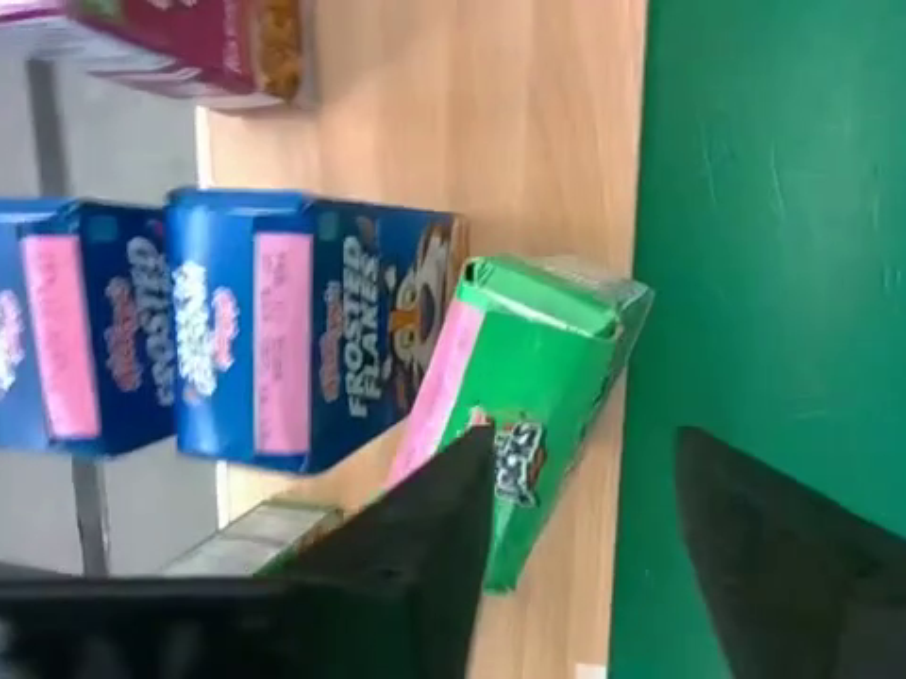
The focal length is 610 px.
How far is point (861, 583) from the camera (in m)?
0.06
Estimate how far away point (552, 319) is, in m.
0.13
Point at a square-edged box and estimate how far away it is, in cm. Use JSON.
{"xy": [65, 270], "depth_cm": 15.8}
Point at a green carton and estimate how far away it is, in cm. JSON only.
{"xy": [544, 319], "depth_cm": 13.0}
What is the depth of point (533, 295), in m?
0.13
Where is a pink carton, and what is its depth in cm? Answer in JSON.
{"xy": [204, 49], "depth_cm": 19.8}
